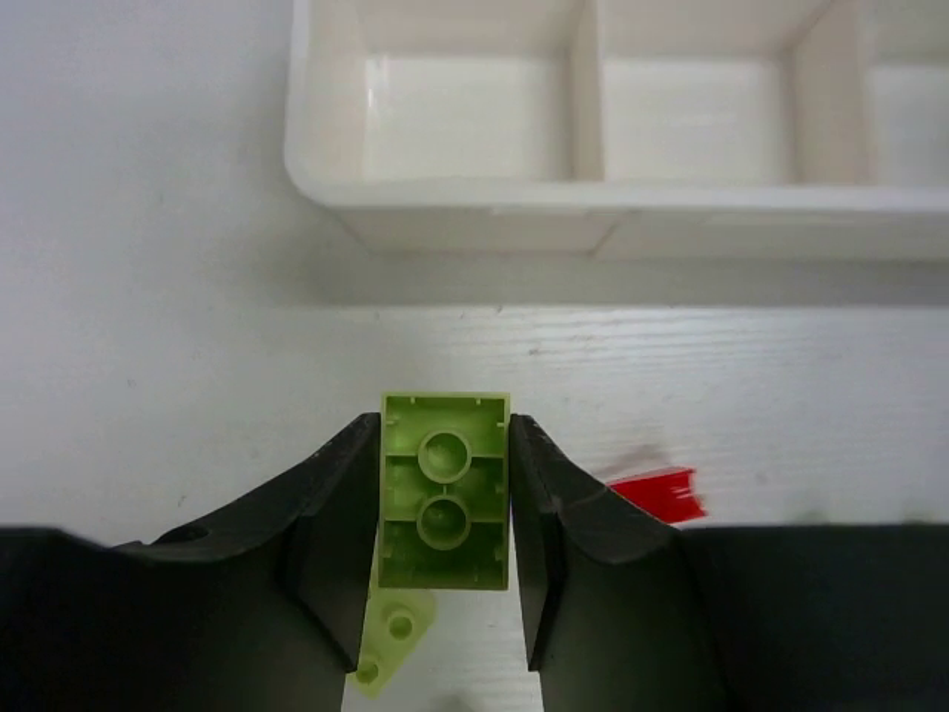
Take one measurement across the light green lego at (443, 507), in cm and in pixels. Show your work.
Actual span: about 4.5 cm
Opposite edges: (443, 587), (444, 393)
Apparent span = sqrt((444 - 443)^2 + (587 - 393)^2) = 194 px
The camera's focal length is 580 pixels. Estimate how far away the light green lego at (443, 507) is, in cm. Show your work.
Distance from the camera = focal length * actual span / apparent span = 580 * 4.5 / 194 = 13.5 cm
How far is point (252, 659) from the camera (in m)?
0.063
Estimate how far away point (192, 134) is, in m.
0.217
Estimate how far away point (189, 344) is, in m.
0.206
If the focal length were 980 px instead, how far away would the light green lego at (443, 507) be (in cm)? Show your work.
Distance from the camera = focal length * actual span / apparent span = 980 * 4.5 / 194 = 22.7 cm
